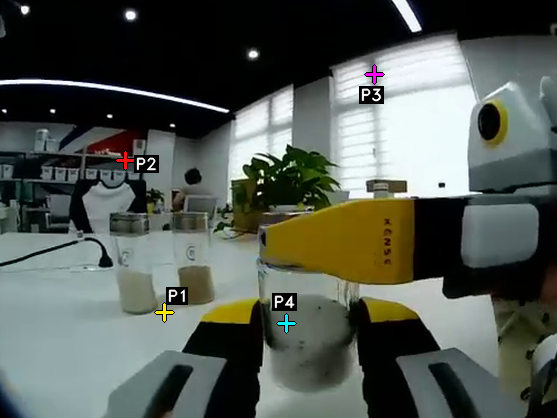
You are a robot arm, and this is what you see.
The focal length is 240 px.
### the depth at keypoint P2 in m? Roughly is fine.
4.0 metres

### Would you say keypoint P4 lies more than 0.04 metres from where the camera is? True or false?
true

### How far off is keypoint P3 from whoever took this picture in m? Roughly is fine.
2.2 metres

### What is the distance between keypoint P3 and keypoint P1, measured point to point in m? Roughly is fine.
2.8 metres

